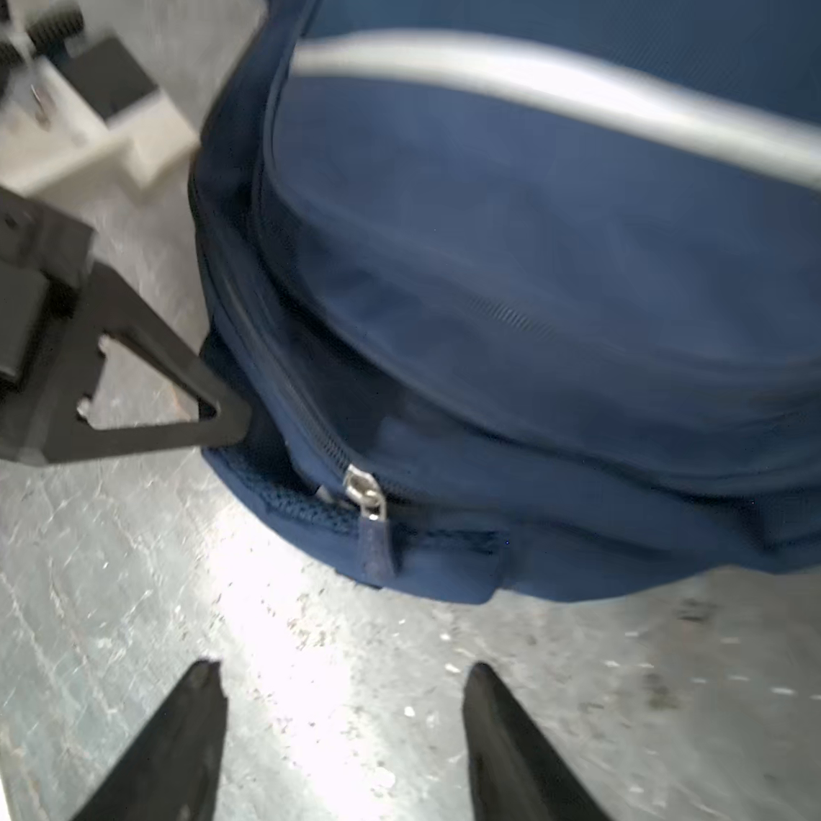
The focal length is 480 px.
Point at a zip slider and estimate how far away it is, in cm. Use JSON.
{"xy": [359, 482], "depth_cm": 15.4}
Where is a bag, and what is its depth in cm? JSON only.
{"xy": [633, 254], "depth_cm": 13.8}
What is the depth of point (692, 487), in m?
0.147
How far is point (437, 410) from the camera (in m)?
0.175
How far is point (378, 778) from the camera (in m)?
0.206
